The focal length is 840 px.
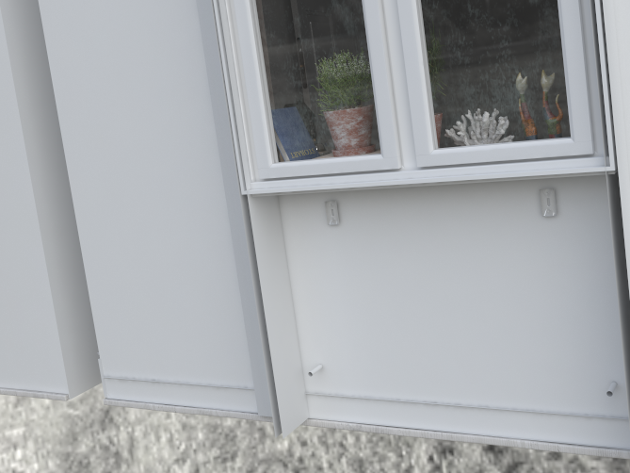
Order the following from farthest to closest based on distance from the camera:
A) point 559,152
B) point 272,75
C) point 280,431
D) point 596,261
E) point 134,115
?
point 134,115 → point 280,431 → point 272,75 → point 596,261 → point 559,152

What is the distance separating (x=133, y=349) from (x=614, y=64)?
2.00 meters

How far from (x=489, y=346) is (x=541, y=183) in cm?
51

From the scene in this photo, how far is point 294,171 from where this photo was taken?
2.49 m

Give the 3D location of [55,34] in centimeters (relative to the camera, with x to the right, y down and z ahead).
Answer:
(-95, -74, 301)

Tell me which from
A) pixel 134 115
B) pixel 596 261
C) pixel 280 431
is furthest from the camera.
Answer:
pixel 134 115

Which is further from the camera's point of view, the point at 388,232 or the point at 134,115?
the point at 134,115

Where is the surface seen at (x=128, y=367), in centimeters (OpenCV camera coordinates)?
(-71, 50, 320)

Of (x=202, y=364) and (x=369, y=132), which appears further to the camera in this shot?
(x=202, y=364)

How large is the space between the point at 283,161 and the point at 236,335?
708 millimetres

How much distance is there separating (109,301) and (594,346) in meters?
1.76

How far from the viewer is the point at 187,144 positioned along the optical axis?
283 cm

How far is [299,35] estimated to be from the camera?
94.7 inches

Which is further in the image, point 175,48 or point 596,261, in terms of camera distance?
point 175,48

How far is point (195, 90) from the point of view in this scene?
2.77 meters

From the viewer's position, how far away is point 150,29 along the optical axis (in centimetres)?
280

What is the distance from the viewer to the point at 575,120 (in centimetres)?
207

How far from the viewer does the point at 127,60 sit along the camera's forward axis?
2875mm

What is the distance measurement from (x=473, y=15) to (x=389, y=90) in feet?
0.99

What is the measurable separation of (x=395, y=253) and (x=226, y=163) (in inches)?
25.2

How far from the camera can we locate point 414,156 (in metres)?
2.32

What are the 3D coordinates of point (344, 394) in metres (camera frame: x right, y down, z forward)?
(0.09, 0.51, 2.75)

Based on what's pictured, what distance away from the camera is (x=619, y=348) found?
2.29 m
